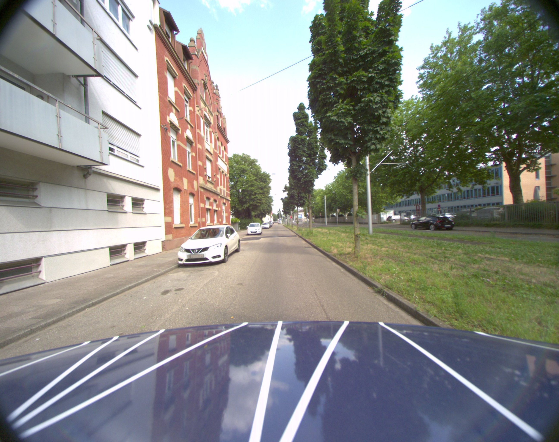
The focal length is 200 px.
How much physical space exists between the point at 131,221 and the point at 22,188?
3.63 meters

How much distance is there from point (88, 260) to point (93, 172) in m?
3.08

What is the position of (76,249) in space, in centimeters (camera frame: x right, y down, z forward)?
(-654, 83, 629)

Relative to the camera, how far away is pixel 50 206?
5.63 meters

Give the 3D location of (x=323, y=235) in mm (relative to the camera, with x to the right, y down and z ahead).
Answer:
(3900, 1156, 17903)

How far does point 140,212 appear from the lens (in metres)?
9.52

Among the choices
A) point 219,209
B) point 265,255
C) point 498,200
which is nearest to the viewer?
point 265,255

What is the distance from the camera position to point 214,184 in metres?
19.9

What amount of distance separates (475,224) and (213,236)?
2450cm

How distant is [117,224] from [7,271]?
336 centimetres

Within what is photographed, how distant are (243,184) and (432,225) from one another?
106ft

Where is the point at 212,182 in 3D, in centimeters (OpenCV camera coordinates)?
(-680, -408, 1963)

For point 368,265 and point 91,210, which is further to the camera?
point 91,210

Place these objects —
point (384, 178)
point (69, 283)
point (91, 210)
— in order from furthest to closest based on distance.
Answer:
point (384, 178) > point (91, 210) > point (69, 283)

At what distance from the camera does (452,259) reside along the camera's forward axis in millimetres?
6597

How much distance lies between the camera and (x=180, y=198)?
43.5ft

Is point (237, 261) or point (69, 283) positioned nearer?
point (69, 283)

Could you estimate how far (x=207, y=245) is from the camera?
24.5ft

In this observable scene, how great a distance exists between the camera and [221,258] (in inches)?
293

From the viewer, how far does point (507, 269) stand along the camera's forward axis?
17.3 ft

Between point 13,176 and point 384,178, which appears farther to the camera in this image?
point 384,178

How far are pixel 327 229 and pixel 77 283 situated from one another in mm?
24533

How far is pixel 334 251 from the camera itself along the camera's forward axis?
31.2 feet
